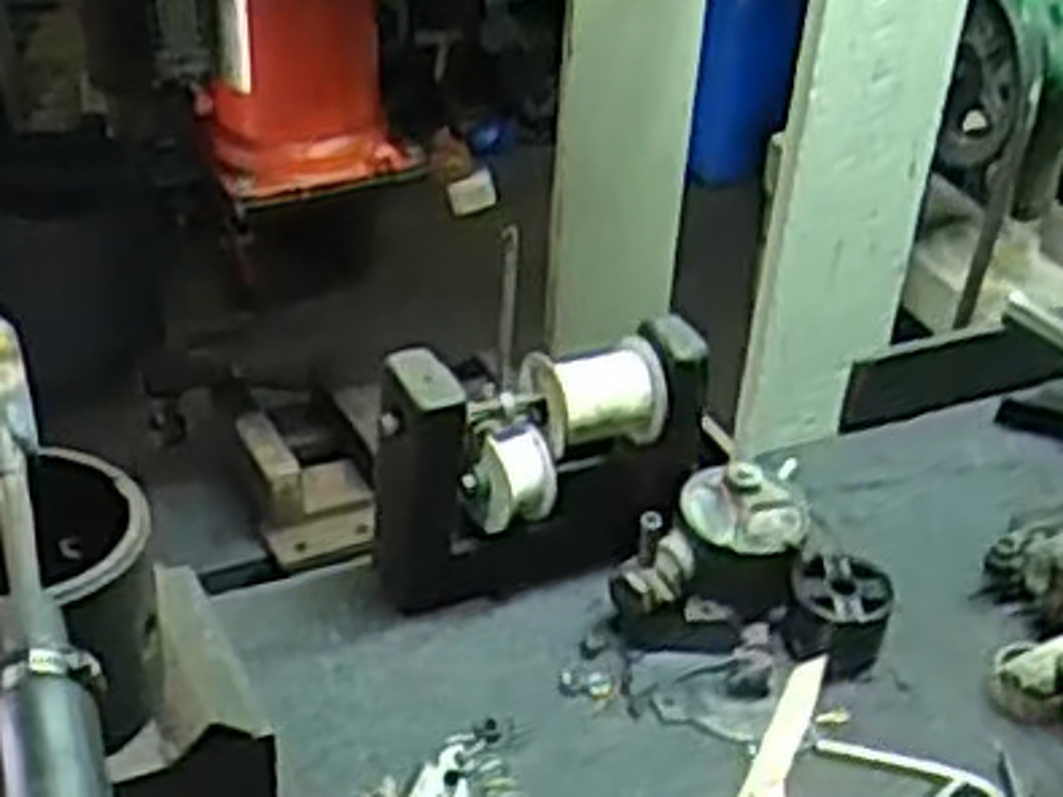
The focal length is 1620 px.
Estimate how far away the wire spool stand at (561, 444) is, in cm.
84.8
